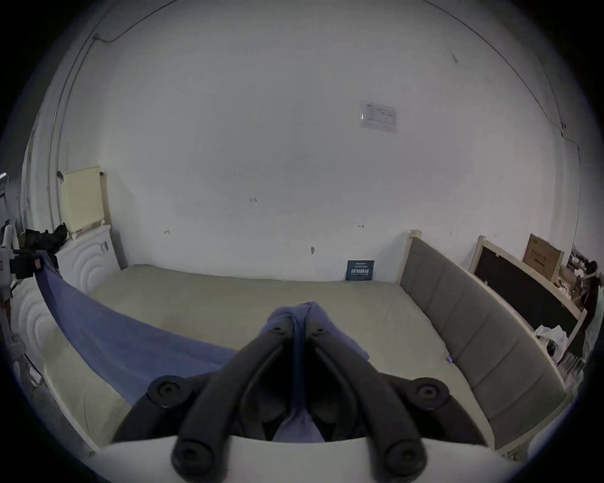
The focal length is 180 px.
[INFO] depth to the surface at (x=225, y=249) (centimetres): 102.7
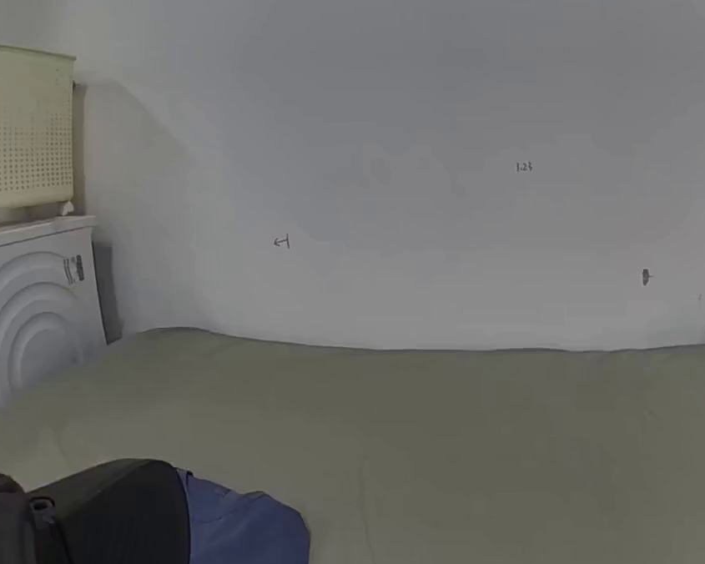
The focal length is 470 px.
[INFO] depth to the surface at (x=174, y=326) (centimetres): 145.0
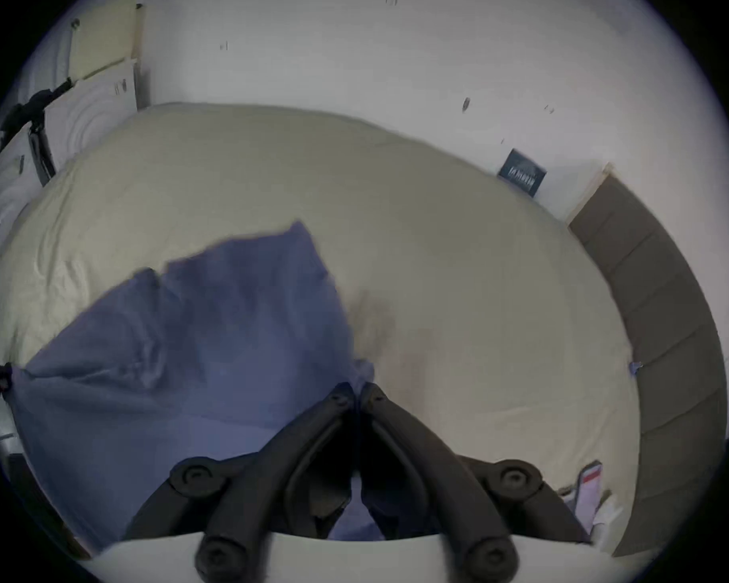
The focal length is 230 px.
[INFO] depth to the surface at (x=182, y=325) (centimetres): 17.5
